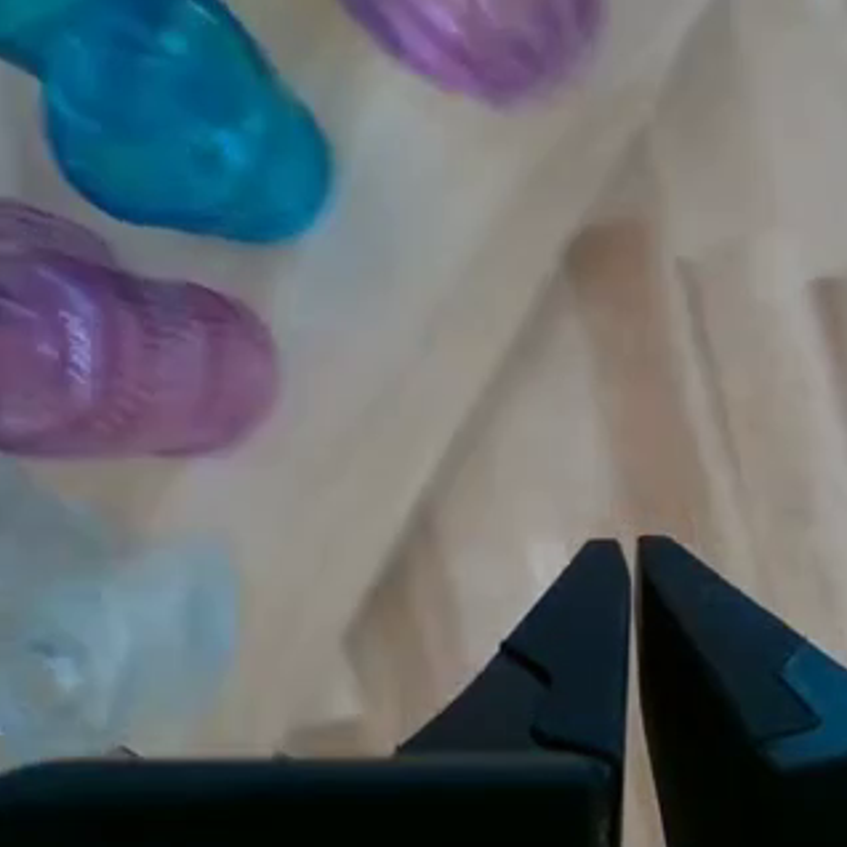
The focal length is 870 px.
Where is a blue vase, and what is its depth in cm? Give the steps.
Location: (187, 142)
Endpoints: (48, 138), (218, 0)
Size in the image = √((218 - 48)² + (138 - 0)²) = 219 px
Physical size ≈ 6.2 cm
Distance = focal length × physical size / size in the image = 870 × 6.2 / 219 = 24.6 cm
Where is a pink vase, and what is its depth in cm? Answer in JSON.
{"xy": [86, 360], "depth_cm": 24.2}
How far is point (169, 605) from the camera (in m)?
0.31
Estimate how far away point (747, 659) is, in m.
0.07
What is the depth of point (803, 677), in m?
0.07
